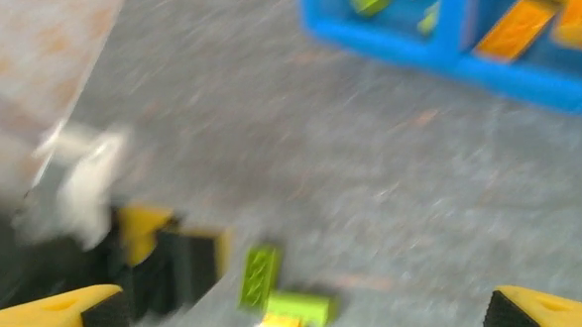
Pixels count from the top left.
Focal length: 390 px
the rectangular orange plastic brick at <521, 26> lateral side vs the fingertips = right
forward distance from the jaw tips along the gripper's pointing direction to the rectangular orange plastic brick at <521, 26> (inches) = 11.7
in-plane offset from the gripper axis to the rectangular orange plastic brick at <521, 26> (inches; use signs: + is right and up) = [7.7, 1.1]
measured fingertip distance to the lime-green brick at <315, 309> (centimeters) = 28.6
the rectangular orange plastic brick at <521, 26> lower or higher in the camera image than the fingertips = higher
